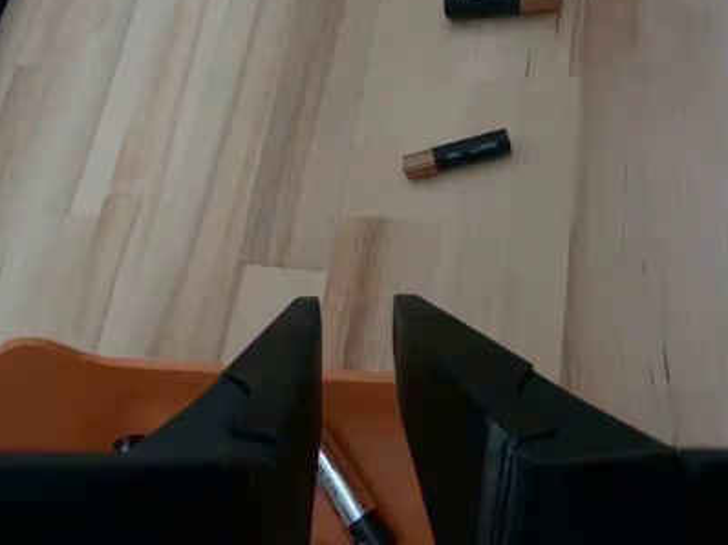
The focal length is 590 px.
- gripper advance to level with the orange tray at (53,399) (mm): 89
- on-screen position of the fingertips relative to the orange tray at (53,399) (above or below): above
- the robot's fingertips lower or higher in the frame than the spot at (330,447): higher
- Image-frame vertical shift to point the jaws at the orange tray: down
